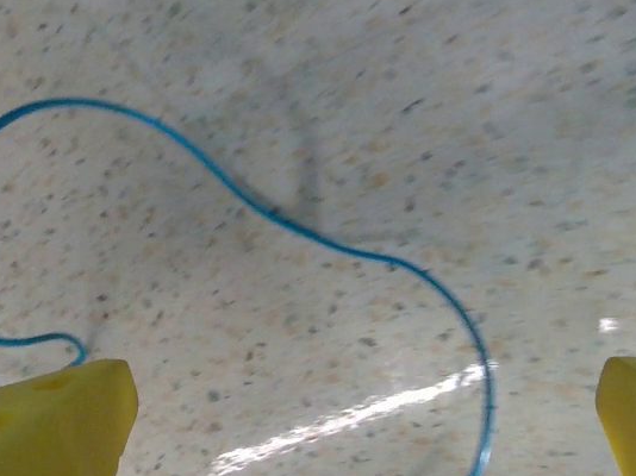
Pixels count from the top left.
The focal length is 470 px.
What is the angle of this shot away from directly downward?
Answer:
18 deg
